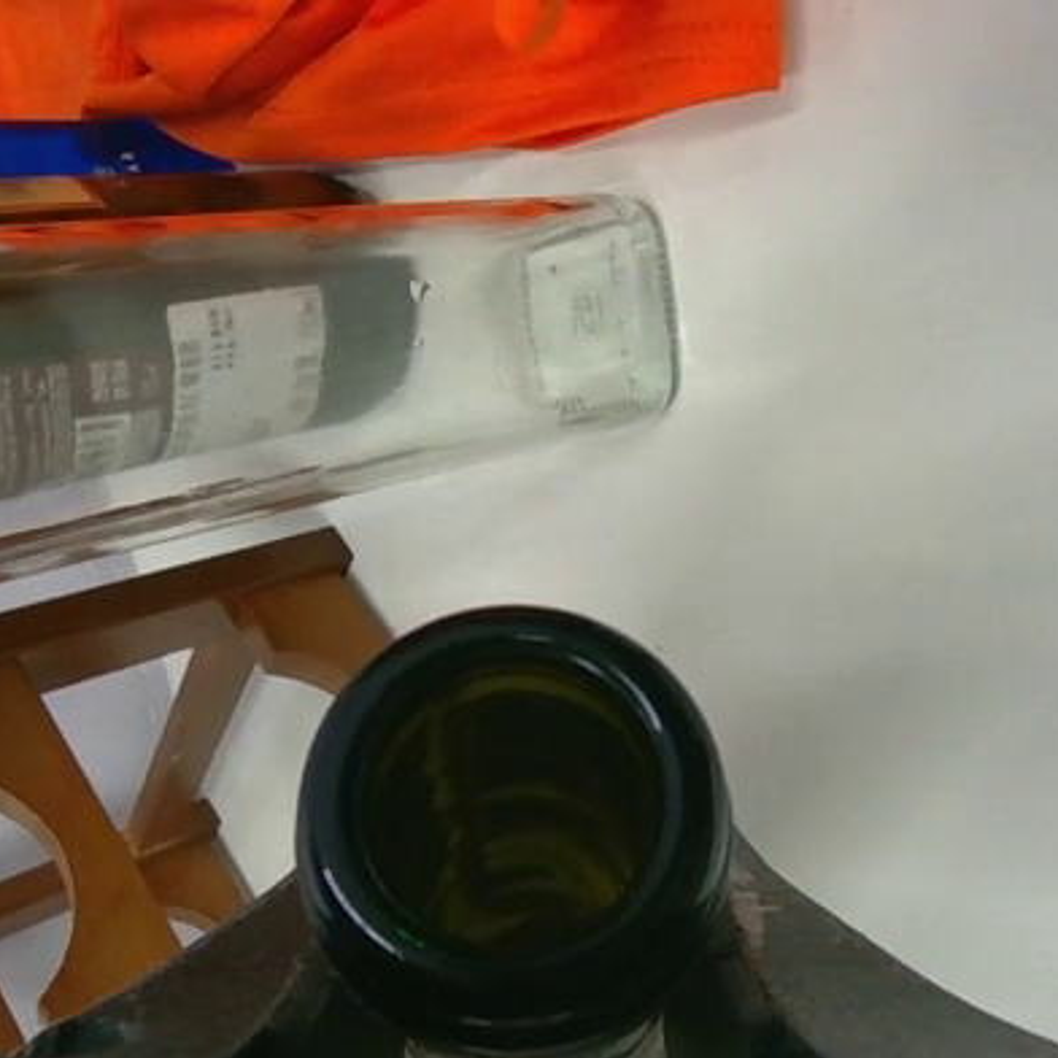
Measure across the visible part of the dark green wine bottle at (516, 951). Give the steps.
Actual size: about 3.0 cm
Edge pixels: (325, 951), (705, 951)
Size in the image = 705 - 325 = 380 px
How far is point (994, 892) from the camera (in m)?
0.26
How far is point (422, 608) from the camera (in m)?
0.39
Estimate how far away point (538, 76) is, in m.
0.27
